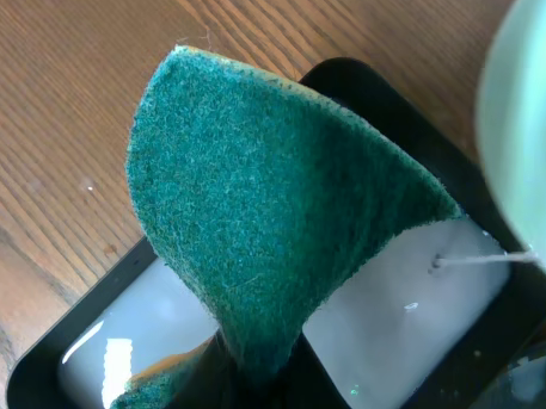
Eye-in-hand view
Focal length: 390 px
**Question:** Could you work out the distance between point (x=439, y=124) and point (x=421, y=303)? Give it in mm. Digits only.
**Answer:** 119

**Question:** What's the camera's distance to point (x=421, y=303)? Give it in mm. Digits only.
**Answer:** 246

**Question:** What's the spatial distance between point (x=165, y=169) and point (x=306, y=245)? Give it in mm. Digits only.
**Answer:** 31

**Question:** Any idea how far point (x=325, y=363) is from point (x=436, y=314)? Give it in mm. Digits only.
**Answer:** 76

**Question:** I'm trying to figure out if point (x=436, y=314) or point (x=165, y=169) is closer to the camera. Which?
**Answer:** point (x=165, y=169)

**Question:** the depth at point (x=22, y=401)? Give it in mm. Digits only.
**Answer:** 195

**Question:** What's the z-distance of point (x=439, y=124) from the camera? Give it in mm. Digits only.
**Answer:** 264

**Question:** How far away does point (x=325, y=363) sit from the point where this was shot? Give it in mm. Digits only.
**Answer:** 238

